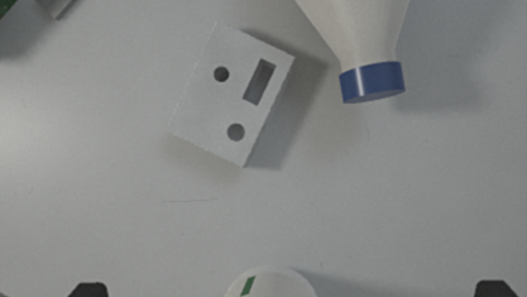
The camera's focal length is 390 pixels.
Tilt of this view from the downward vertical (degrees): 6 degrees
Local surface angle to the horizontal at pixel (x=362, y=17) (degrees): 28 degrees
